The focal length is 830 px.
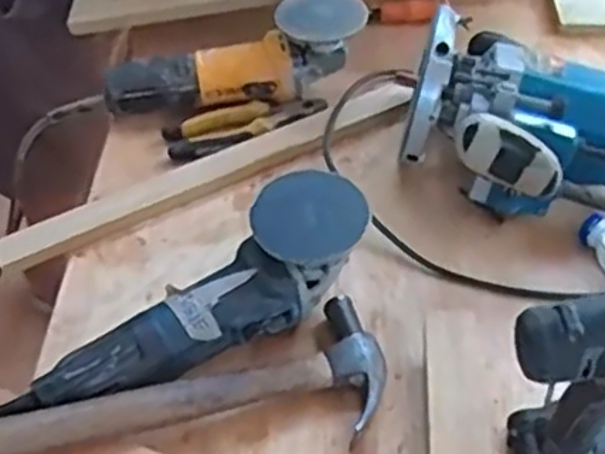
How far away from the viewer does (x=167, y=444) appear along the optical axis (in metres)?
0.657

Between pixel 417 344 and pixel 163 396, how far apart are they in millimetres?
222

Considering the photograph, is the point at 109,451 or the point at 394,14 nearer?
the point at 109,451

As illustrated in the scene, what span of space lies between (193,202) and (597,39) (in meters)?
0.546

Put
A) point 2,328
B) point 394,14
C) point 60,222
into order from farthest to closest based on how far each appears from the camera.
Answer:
point 2,328 → point 394,14 → point 60,222

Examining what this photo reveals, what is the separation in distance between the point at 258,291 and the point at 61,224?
234 mm

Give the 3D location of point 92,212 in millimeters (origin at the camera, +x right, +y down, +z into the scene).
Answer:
(-204, -14, 816)

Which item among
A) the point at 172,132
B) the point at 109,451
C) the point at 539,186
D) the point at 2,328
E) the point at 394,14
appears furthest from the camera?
the point at 2,328

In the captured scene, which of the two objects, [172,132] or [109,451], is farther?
[172,132]

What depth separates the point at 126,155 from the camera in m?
0.896

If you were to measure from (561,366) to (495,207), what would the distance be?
32.2 cm

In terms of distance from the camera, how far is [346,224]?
677 mm

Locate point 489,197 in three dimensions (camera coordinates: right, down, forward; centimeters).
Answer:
(18.0, -2.8, 80.1)

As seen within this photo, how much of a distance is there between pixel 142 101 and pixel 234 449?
41.3 cm

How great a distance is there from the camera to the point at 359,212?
2.242ft

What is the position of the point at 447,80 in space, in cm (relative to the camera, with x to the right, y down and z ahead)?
(13.5, -13.7, 77.4)

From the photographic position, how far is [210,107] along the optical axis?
910 mm

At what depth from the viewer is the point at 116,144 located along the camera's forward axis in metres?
0.906

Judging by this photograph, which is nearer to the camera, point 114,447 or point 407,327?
point 114,447

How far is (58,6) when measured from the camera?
102.9 cm

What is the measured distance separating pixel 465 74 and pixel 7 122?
644 millimetres

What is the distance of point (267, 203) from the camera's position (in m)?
0.694

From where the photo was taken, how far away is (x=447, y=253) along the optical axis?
0.793 meters
